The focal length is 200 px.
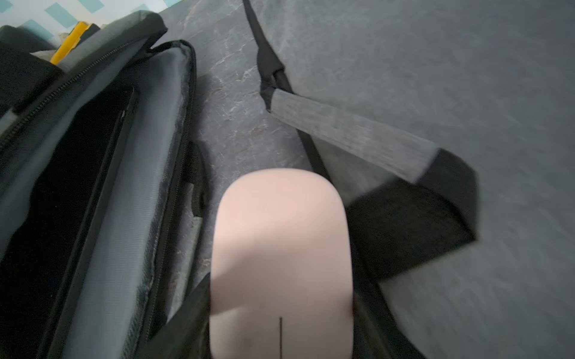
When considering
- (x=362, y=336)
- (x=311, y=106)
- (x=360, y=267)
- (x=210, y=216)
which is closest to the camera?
(x=362, y=336)

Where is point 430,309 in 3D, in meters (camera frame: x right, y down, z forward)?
(0.066, 0.056, 0.090)

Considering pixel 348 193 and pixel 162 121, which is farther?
pixel 162 121

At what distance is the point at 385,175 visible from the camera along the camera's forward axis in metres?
0.10

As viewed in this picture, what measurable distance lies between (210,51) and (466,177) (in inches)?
10.77

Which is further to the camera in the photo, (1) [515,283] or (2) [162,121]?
(2) [162,121]

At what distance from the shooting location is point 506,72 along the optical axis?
0.10 meters

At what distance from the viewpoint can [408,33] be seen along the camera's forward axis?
12.9 centimetres

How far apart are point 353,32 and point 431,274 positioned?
0.15 m

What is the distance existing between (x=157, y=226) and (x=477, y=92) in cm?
21.8

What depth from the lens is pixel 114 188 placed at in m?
0.17

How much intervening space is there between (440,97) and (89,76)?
0.24 m

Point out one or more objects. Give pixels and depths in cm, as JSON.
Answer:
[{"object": "pale pink mouse", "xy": [281, 248], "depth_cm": 8.5}]

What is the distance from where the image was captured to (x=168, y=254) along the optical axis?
0.17 meters

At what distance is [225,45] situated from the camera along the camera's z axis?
0.24m

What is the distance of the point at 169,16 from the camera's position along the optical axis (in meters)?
0.31

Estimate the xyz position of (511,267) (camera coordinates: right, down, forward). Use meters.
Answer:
(0.096, 0.036, 0.084)

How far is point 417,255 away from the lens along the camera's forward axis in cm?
9.2
